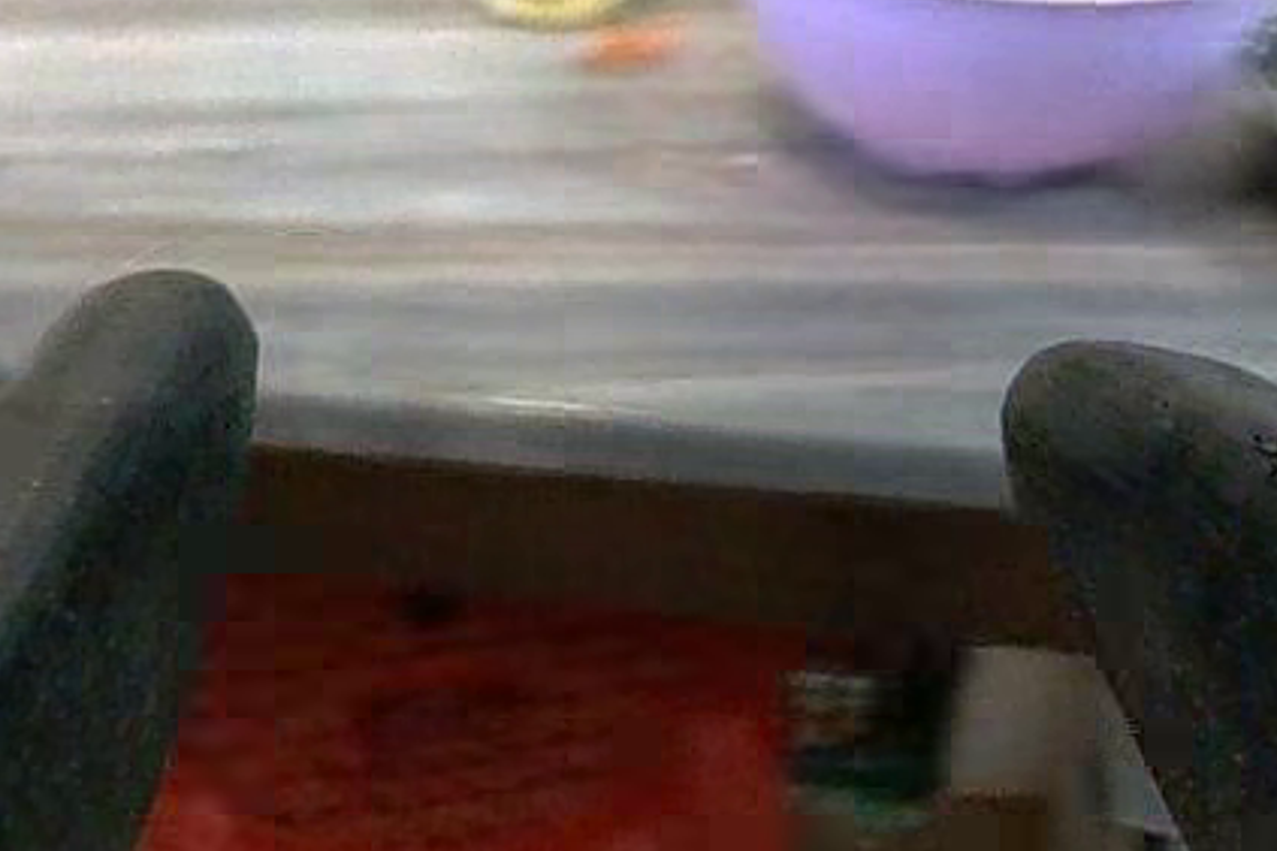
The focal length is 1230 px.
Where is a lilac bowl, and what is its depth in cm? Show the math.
Position in the image: (991, 19)
Edges: (752, 11), (1247, 29)
Size in pixels = sqrt((1247 - 752)**2 + (29 - 11)**2) = 495 px
True size ~ 11.5 cm
Distance from the camera = focal length * true size / size in pixels = 1230 * 11.5 / 495 = 28.6 cm
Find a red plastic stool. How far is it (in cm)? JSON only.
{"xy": [448, 804], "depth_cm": 47.5}
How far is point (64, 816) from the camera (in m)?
0.066
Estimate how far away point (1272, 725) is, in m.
0.070
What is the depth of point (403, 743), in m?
0.495
